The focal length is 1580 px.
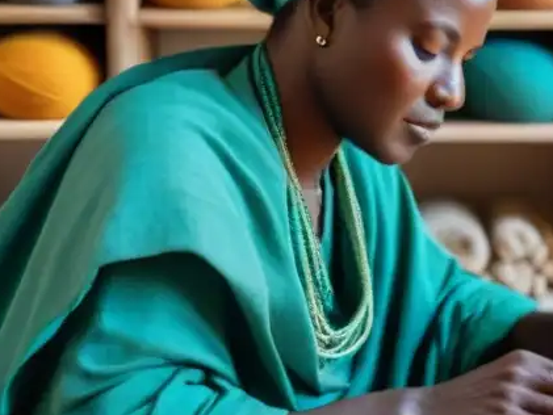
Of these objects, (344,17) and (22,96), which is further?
(22,96)

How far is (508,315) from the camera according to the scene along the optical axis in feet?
6.11

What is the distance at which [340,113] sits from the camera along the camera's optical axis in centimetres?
168

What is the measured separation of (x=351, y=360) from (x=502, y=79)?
1.52 meters

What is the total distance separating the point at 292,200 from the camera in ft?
5.72

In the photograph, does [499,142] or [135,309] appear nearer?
[135,309]

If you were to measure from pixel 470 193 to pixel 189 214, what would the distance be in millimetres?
2224

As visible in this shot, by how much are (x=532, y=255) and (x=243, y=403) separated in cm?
187

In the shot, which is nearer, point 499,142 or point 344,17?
point 344,17

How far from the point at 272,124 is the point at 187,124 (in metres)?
0.13

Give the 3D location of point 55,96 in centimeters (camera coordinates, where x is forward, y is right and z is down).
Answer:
(335, -46, -23)

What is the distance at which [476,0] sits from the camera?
5.36ft

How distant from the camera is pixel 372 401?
1.49 meters

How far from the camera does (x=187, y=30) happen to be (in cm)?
371

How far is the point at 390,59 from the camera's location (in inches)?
63.9

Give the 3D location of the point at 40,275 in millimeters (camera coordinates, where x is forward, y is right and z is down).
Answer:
(1629, -237, 68)

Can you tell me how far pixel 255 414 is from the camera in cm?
150

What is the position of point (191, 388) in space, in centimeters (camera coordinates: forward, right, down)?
(151, -8, 17)

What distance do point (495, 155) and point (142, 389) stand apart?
2.31 metres

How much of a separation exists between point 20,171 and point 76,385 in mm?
2306

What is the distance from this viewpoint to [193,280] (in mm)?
1575
